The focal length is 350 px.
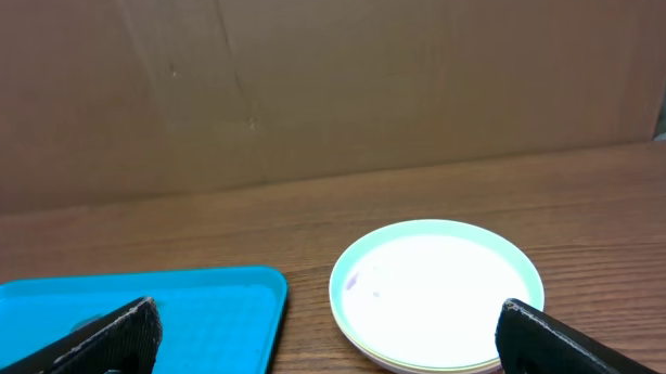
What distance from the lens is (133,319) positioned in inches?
3.23

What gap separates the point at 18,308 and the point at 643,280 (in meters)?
0.672

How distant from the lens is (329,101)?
569 mm

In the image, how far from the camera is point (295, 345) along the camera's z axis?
313mm

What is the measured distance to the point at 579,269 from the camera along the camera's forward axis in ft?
1.126

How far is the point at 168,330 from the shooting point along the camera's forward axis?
0.348 m

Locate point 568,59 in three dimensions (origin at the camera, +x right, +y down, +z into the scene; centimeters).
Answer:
(34.2, -18.6, 51.3)

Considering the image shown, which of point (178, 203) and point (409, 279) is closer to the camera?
point (409, 279)

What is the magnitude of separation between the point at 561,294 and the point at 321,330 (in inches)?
8.66

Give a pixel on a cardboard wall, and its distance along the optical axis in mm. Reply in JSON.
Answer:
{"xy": [330, 81], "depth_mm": 555}

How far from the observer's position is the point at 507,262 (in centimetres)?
33.6

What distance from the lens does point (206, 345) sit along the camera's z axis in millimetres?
323

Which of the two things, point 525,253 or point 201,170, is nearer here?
point 525,253

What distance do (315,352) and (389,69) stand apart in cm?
41.3

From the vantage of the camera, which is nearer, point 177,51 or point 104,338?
point 104,338

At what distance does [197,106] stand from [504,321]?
0.593 metres

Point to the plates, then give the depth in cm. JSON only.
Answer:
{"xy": [436, 292], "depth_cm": 33.6}

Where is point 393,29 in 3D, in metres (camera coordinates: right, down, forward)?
(0.087, -0.229, 0.512)

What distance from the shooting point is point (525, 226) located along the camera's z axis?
41.8 centimetres
